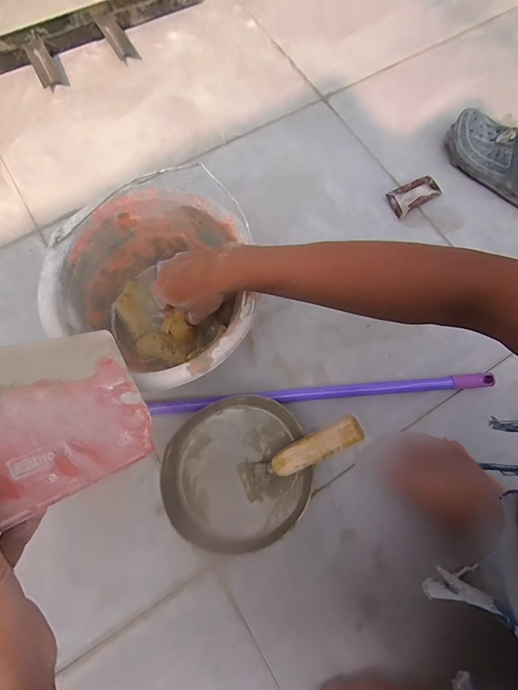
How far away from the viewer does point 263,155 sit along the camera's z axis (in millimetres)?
654

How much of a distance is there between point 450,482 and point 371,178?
0.53 m

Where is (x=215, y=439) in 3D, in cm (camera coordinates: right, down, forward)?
(-6.1, 13.1, 48.3)

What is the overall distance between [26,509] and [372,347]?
48.7cm

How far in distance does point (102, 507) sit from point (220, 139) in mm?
653

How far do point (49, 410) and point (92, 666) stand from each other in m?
0.36

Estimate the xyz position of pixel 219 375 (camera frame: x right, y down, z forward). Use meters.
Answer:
(-0.058, 0.045, 0.516)

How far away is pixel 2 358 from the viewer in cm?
28.6

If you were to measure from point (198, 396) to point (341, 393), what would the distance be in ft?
0.69

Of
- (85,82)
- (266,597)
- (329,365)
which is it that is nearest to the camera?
(266,597)

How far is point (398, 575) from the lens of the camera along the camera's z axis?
46.7 cm

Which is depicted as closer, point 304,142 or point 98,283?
point 98,283

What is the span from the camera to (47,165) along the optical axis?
64.3 centimetres

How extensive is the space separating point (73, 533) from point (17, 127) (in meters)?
0.72

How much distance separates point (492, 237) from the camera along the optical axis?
607 millimetres

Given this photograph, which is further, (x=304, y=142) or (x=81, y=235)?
(x=304, y=142)

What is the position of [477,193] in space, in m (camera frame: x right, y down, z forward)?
(0.401, -0.278, 0.641)

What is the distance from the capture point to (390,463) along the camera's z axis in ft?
1.65

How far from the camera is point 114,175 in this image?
0.63 meters

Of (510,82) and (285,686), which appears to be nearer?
(285,686)

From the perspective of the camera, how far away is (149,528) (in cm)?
47.2

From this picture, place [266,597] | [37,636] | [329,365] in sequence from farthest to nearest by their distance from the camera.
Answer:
1. [329,365]
2. [266,597]
3. [37,636]

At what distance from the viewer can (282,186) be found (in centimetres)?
64.3
